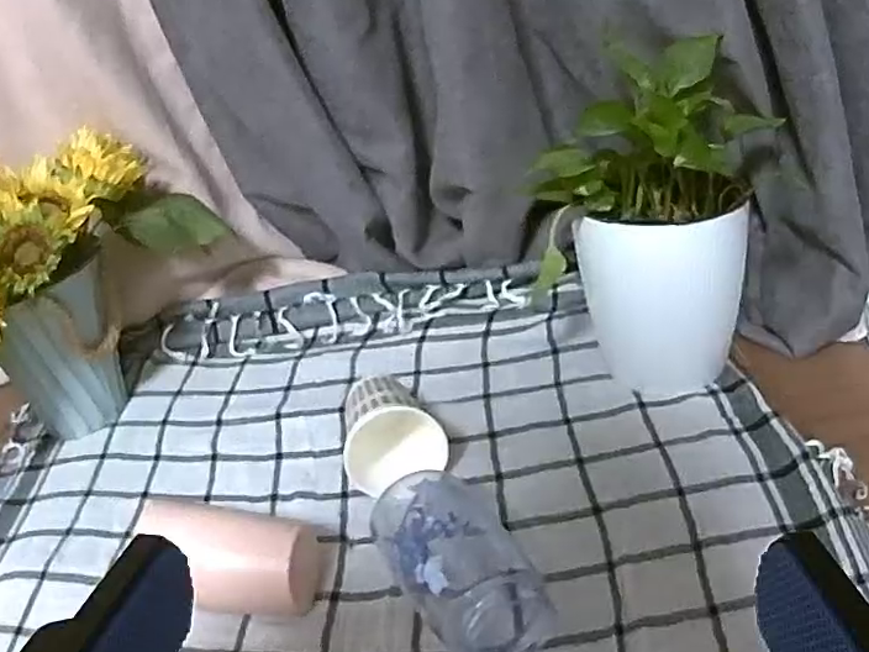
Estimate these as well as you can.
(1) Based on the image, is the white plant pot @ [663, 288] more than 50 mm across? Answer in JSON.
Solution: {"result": true}
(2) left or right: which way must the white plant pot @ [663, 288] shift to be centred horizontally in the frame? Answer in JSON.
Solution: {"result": "left"}
